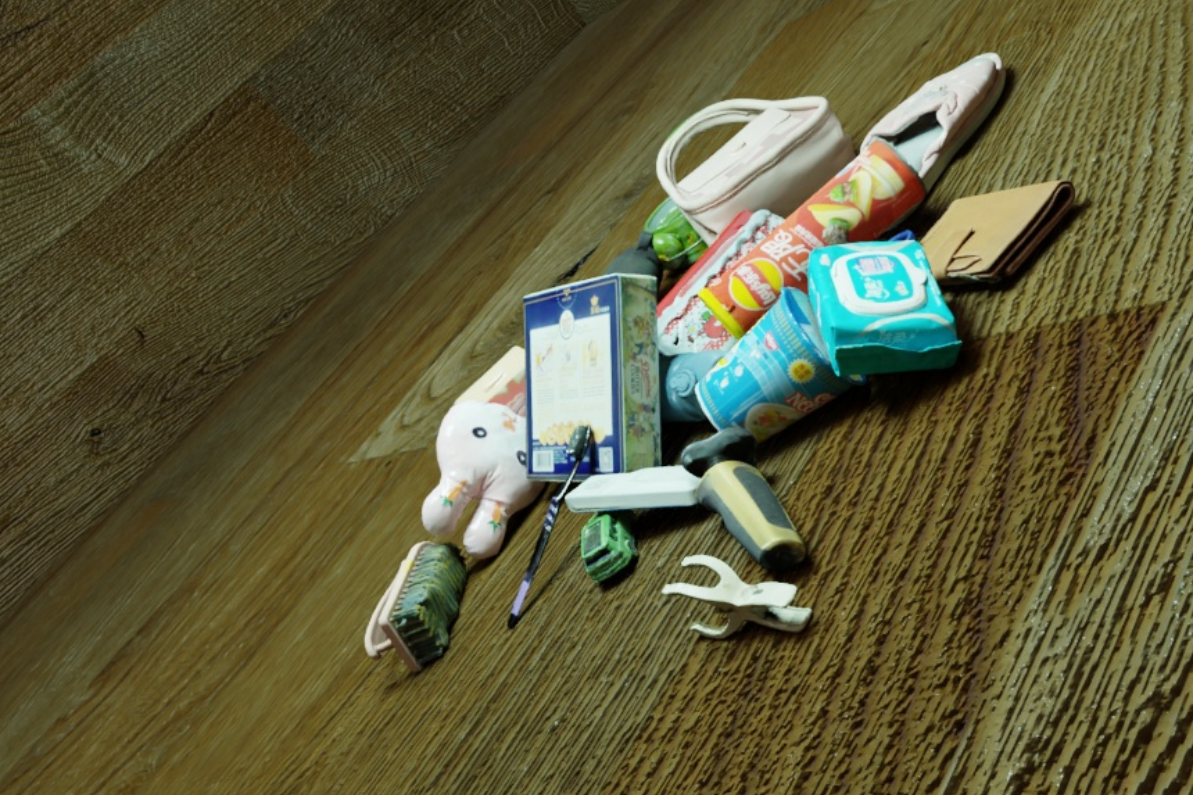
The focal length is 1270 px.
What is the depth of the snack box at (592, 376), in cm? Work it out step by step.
Edge pixels: (590, 278), (594, 474)
Physical size across the line of sight ≈ 18.1 cm
Apparent size = √((594 - 590)² + (474 - 278)²) = 196 px
Depth = focal length × physical size / apparent size = 1270 × 18.1 / 196 = 117.3 cm
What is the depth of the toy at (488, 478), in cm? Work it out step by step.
Edge pixels: (480, 401), (480, 560)
Physical size across the line of sight ≈ 15.5 cm
Apparent size = 560 - 401 = 159 px
Depth = focal length × physical size / apparent size = 1270 × 15.5 / 159 = 123.8 cm
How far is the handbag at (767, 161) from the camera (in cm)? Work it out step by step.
Edge pixels: (672, 201), (830, 105)
Physical size across the line of sight ≈ 20.7 cm
Apparent size = √((830 - 672)² + (201 - 105)²) = 185 px
Depth = focal length × physical size / apparent size = 1270 × 20.7 / 185 = 142.1 cm
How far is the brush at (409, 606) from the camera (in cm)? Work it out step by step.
Edge pixels: (452, 546), (409, 669)
Physical size across the line of sight ≈ 12.1 cm
Apparent size = √((452 - 409)² + (669 - 546)²) = 130 px
Depth = focal length × physical size / apparent size = 1270 × 12.1 / 130 = 118.2 cm
